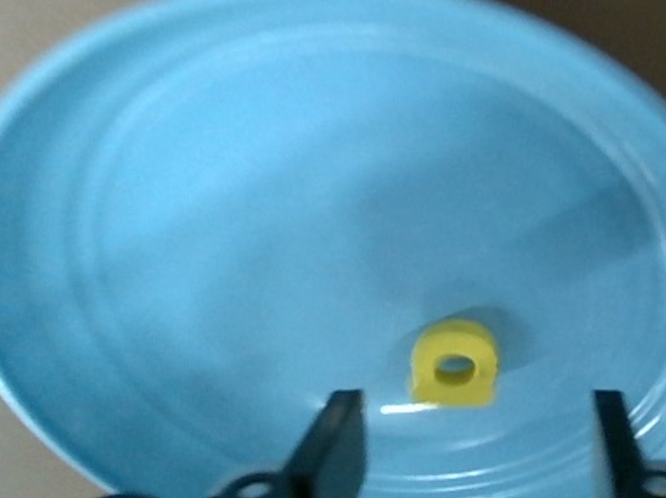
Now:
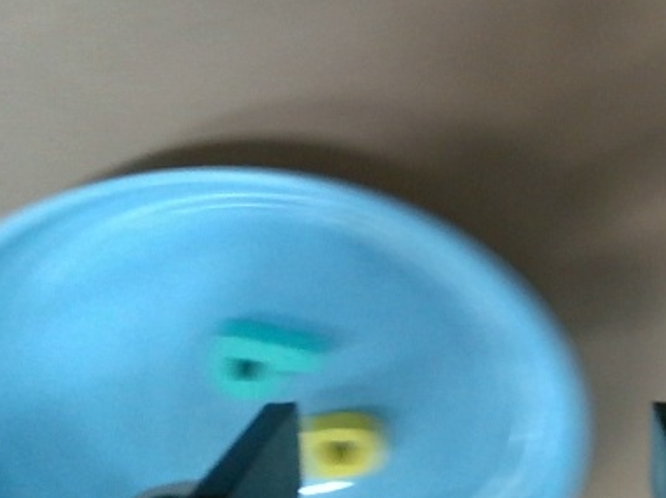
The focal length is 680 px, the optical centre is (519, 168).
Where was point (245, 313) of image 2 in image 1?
[349, 196]
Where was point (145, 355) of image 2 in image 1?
[239, 251]
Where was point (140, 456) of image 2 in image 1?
[243, 368]
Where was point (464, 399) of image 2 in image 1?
[613, 295]
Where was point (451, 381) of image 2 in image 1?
[598, 274]
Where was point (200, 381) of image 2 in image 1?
[302, 281]
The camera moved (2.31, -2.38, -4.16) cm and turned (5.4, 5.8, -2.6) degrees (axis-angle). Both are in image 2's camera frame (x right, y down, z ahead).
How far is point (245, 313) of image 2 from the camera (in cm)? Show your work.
In image 1: (349, 196)
Lens distortion: small
Without the rotation = (349, 196) rotated by (-5.4, -5.8, 2.6) degrees = (269, 253)
Shift in y = 253 - 313 = -60 px
Pixels from centre = 253 - 168 = 85 px
Depth = (focal length · move down - pixels from centre · move ahead) / shift = (680 · (-2.38) - 85 · (-4.16)) / (-60) = (-1618.4 - (-353.6)) / (-60) = -1264.8 / (-60) = 21.1 cm
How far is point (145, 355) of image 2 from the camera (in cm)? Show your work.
In image 1: (239, 251)
Lens distortion: small
Without the rotation = (239, 251) rotated by (-5.4, -5.8, 2.6) degrees = (144, 307)
Shift in y = 307 - 355 = -48 px
Pixels from centre = 307 - 168 = 139 px
Depth = (focal length · move down - pixels from centre · move ahead) / shift = (680 · (-2.38) - 139 · (-4.16)) / (-48) = (-1618.4 - (-578.24)) / (-48) = -1040.16 / (-48) = 21.7 cm
